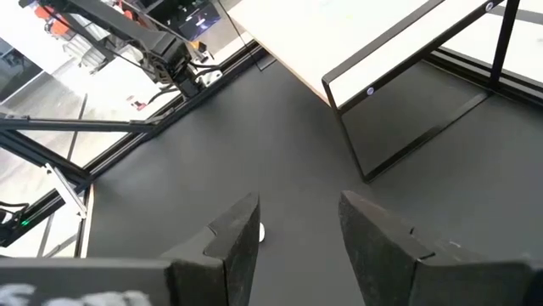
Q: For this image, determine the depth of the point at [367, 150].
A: 15.1 in.
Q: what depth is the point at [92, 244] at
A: 21.5 in from the camera.
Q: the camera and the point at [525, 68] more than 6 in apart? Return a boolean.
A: True
